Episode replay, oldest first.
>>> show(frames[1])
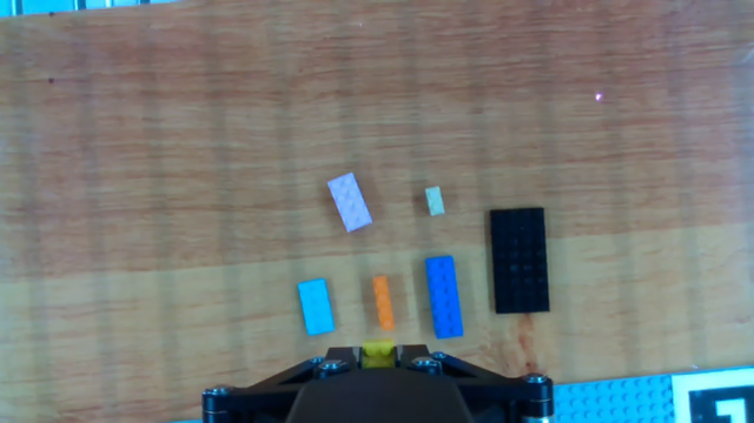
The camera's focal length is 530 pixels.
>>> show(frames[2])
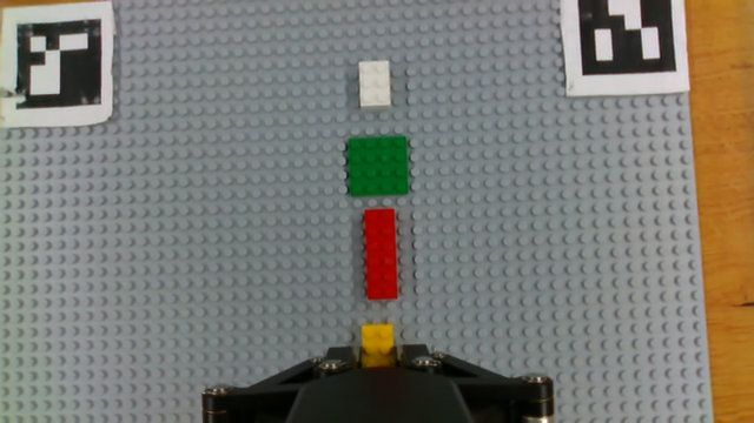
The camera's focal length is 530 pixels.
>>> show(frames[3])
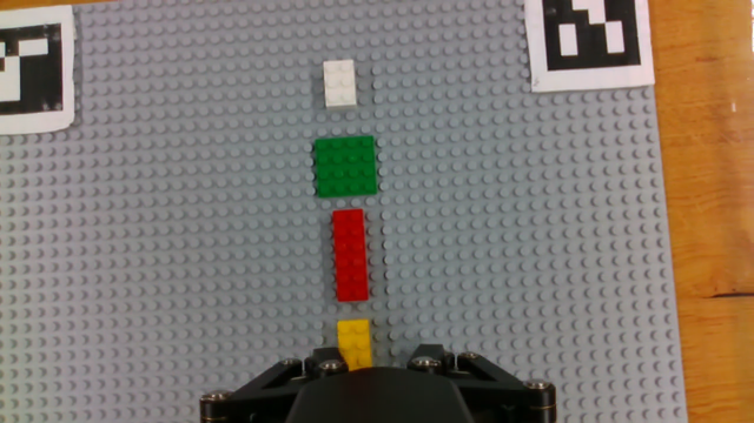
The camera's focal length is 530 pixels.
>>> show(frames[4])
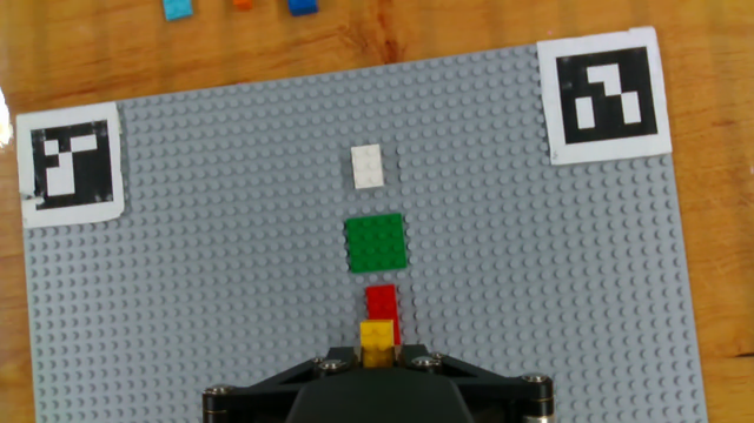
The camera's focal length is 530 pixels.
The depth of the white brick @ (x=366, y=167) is 29.8 centimeters.
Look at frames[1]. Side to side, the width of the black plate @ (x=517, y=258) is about 3.2 centimeters.
